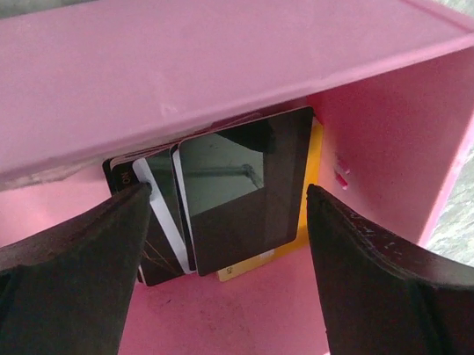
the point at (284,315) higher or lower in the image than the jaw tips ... lower
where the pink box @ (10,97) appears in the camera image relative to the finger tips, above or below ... above
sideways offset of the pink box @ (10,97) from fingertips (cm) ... left: 4
